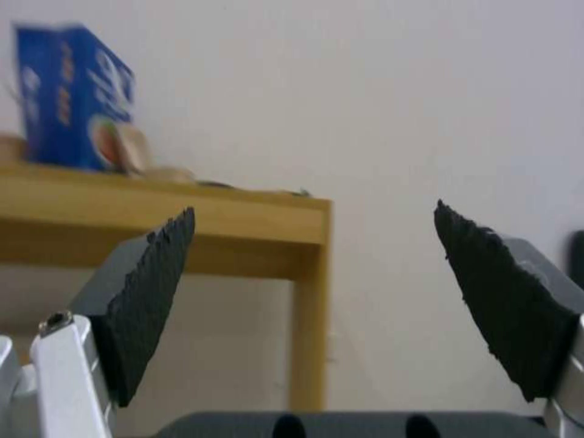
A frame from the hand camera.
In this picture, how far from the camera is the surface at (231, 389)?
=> 1.34 m.
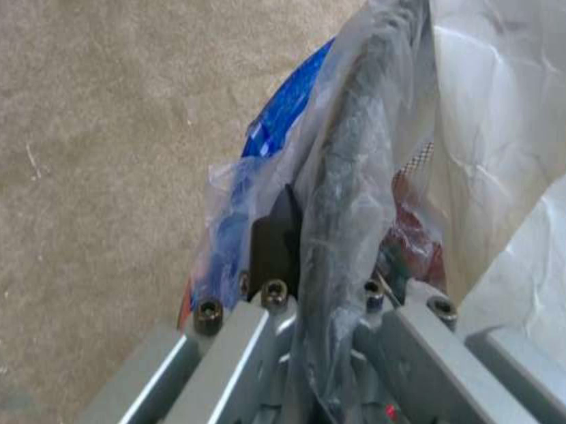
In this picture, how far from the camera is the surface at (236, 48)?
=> 0.74 m.
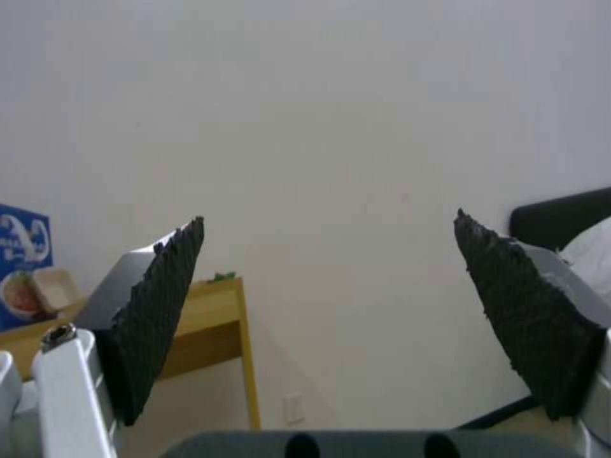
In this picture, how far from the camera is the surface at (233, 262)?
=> 1.47 m.
